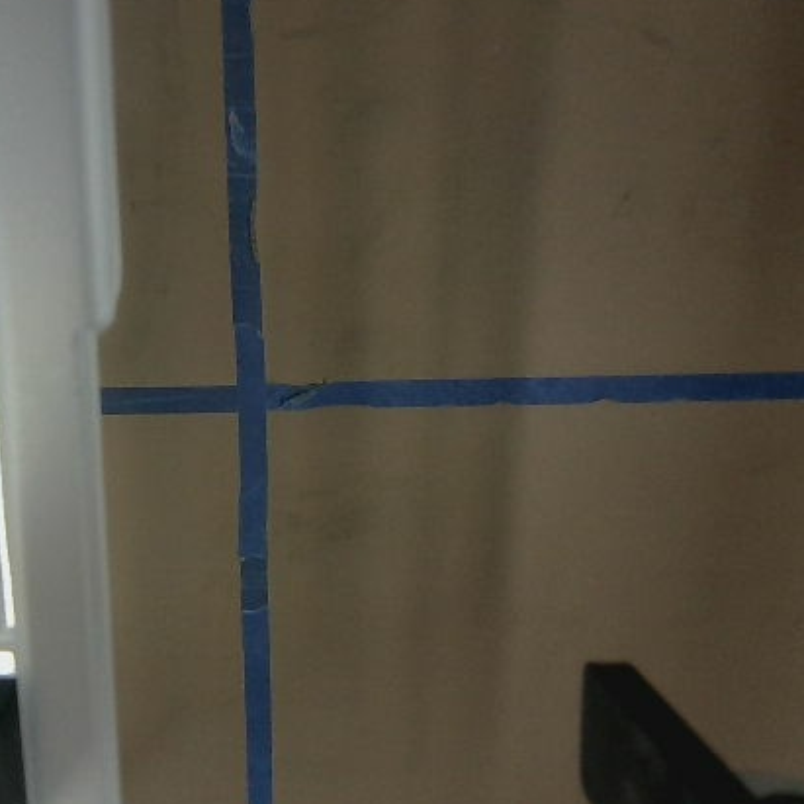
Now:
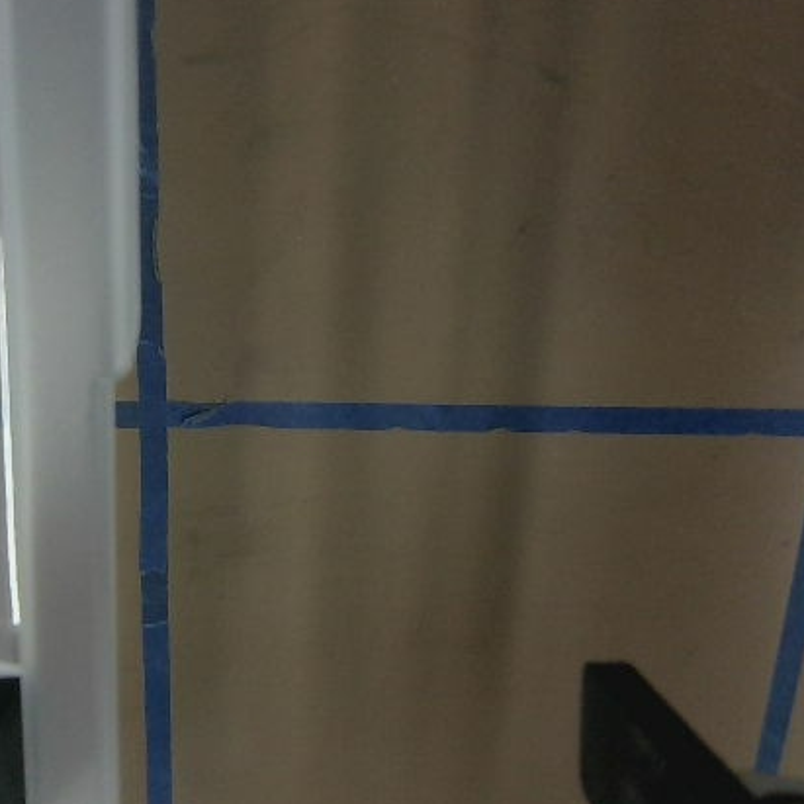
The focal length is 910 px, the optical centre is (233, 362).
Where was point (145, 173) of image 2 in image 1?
[243, 152]
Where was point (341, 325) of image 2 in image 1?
[442, 300]
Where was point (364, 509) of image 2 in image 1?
[466, 486]
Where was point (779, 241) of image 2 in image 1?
out of view
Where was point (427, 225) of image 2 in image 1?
[530, 196]
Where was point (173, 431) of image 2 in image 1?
[272, 414]
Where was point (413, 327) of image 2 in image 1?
[516, 300]
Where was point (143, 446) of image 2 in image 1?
[242, 430]
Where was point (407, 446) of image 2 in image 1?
[510, 421]
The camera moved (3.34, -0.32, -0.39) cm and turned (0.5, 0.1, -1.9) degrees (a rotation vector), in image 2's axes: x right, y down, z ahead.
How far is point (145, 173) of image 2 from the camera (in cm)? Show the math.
In image 1: (243, 152)
Lens distortion: small
With the camera's turn undone = (243, 152) rotated by (-0.5, -0.1, 1.9) degrees = (248, 161)
Disparity in x = 248 − 145 = 103 px
Pixels from centre = 248 − 233 = 15 px
Depth = (focal length × move right − pixels from centre × move ahead) / disparity = (910 × 3.34 − 15 × (-0.39)) / 103 = (3039.4 − (-5.85)) / 103 = 3045.25 / 103 = 29.6 cm
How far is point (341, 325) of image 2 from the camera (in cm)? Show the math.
In image 1: (442, 300)
Lens distortion: small
With the camera's turn undone = (442, 300) rotated by (-0.5, -0.1, 1.9) degrees = (442, 315)
Disparity in x = 442 − 341 = 101 px
Pixels from centre = 442 − 233 = 209 px
Depth = (focal length × move right − pixels from centre × move ahead) / disparity = (910 × 3.34 − 209 × (-0.39)) / 101 = (3039.4 − (-81.51)) / 101 = 3120.91 / 101 = 30.9 cm
